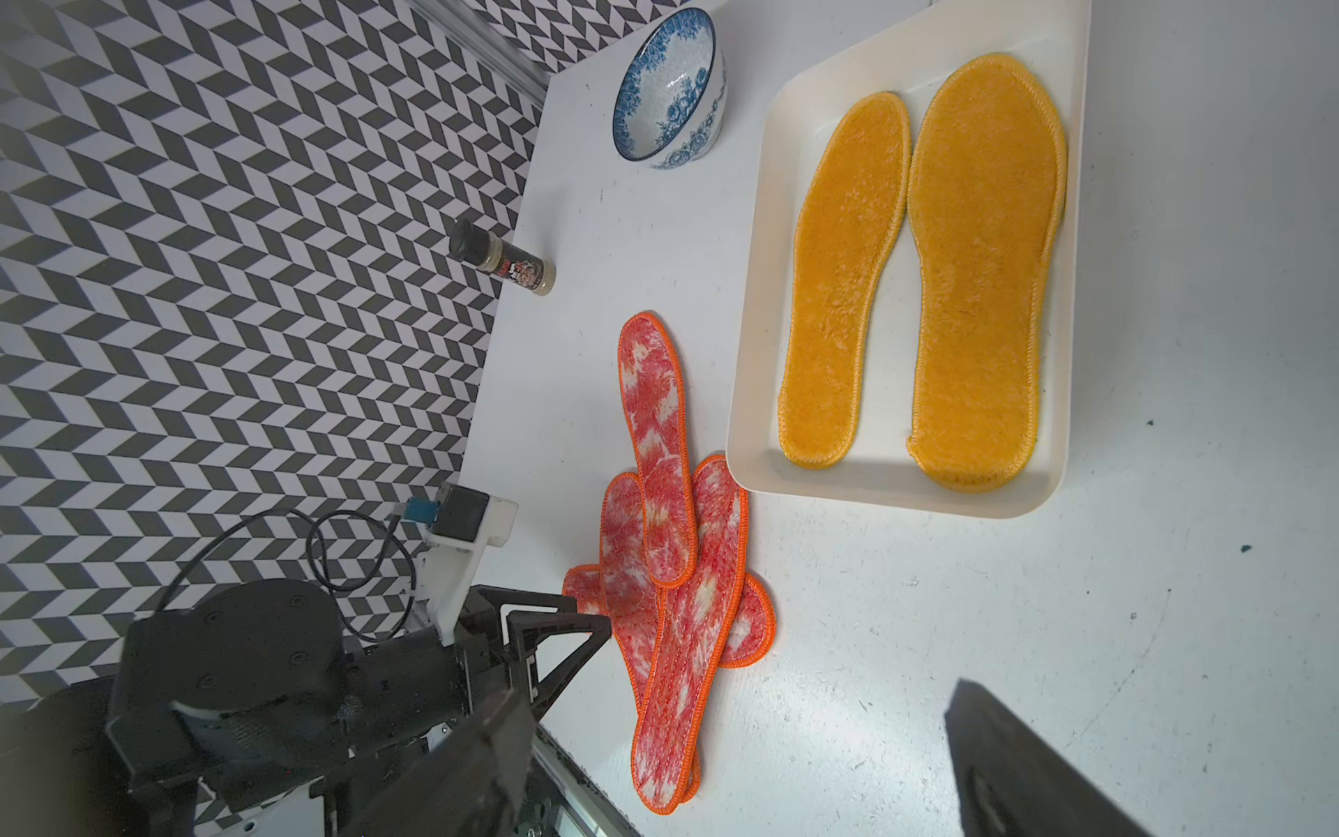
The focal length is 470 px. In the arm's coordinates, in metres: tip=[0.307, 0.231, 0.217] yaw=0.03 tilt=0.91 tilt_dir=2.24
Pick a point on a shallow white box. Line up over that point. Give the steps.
Shallow white box: pixel (904, 62)
Where the gripper would land: (935, 611)
Offset right in the image ≈ 0.016 m (measured in the arm's xy plane; from this camera angle, the point appears left of the landing spot)
Offset up in the image ≈ 0.313 m
Image right, in the arm's axes = (cos(yaw), sin(yaw)) = (cos(0.03), sin(0.03)) = (1.000, 0.030)
Image up, in the arm's axes = (-sin(yaw), cos(yaw)) = (-0.030, 1.000)
Move = offset right · image right + offset up · image up = 0.016 · (1.000, 0.030) + 0.313 · (-0.030, 1.000) = (0.007, 0.313) m
Target = tip + move = (0.307, 0.231) + (0.007, 0.313) = (0.314, 0.544) m
Distance to move = √(0.007² + 0.313²) = 0.313 m
Lined up before moving (within 0.02 m)? 0.313 ≥ 0.02, so no
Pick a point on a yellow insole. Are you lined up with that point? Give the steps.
Yellow insole: pixel (853, 207)
Where the gripper would land: (935, 611)
Offset right in the image ≈ -0.024 m
Offset up in the image ≈ 0.238 m
Image right, in the arm's axes = (cos(yaw), sin(yaw)) = (cos(0.03), sin(0.03)) = (1.000, 0.030)
Image up, in the arm's axes = (-sin(yaw), cos(yaw)) = (-0.030, 1.000)
Move = offset right · image right + offset up · image up = -0.024 · (1.000, 0.030) + 0.238 · (-0.030, 1.000) = (-0.031, 0.237) m
Target = tip + move = (0.307, 0.231) + (-0.031, 0.237) = (0.276, 0.468) m
Distance to move = √((-0.031)² + 0.237²) = 0.239 m
Lined up (within 0.02 m)? 0.239 ≥ 0.02, so no
